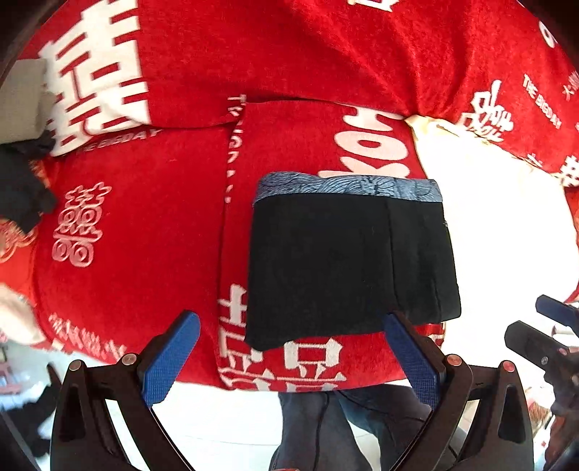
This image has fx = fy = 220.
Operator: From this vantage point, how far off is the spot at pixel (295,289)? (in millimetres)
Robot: About 234 millimetres.
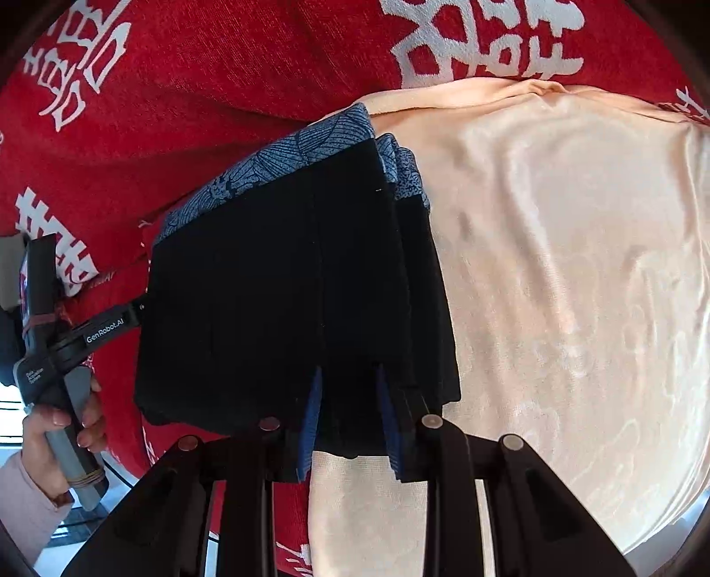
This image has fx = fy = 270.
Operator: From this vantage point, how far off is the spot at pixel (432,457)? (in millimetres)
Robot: About 67 millimetres.
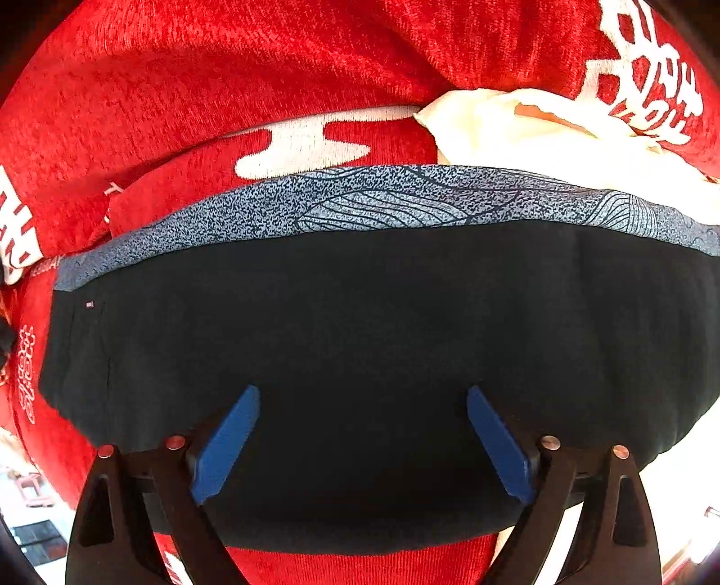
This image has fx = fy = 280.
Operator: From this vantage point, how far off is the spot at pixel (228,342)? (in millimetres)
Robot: About 134 millimetres.
